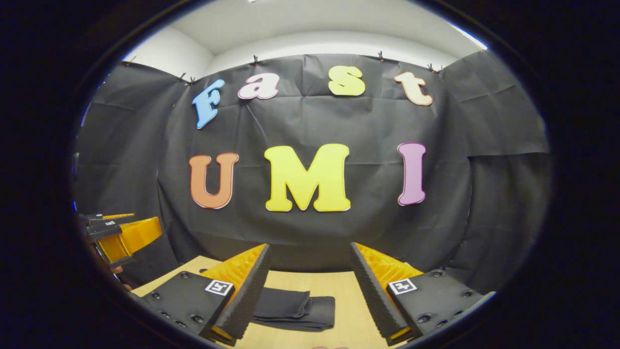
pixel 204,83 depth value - 76 cm
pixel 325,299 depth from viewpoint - 42 cm
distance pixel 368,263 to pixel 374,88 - 95 cm
